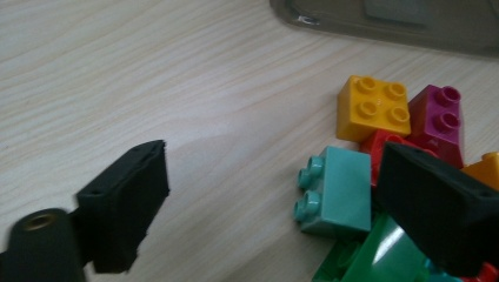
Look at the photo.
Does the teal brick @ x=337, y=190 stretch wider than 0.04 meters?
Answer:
no
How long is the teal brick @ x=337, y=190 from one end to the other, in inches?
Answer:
1.5
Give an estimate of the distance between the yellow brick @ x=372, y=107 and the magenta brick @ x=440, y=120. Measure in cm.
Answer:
3.0
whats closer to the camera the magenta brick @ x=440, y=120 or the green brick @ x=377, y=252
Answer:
green brick
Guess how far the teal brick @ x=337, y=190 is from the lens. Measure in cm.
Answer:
10.2
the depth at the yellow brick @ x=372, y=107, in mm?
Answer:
131
